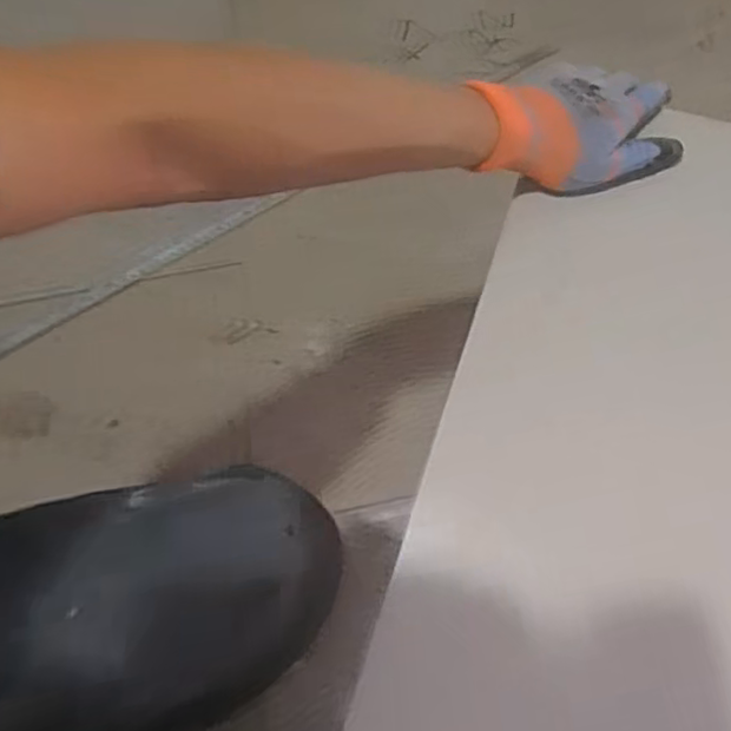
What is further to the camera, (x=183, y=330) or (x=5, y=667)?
(x=183, y=330)

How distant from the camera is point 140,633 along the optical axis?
1.460 ft

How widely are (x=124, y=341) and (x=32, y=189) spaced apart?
603mm

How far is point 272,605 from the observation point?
442mm

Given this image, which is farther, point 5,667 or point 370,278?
point 370,278

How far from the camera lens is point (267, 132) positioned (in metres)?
0.35

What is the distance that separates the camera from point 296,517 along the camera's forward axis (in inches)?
18.36

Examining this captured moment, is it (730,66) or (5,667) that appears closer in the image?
(5,667)

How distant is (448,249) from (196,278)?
28.8 centimetres

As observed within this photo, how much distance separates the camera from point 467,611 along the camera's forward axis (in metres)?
0.44

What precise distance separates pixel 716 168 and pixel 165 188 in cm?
35.1

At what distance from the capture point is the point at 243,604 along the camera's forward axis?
0.44 meters

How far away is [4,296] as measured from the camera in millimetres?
922

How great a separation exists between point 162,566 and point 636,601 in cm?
25.7

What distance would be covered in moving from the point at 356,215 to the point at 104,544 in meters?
0.54

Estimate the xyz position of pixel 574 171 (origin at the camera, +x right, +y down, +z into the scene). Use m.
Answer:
(0.136, -0.126, 0.454)

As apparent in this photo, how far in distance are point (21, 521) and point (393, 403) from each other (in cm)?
42.0

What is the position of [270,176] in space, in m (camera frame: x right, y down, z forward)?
(-0.046, -0.098, 0.380)

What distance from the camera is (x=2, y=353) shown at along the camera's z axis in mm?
896

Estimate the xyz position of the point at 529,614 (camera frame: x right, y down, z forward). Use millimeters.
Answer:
(95, 131, 437)

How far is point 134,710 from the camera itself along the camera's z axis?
1.486ft
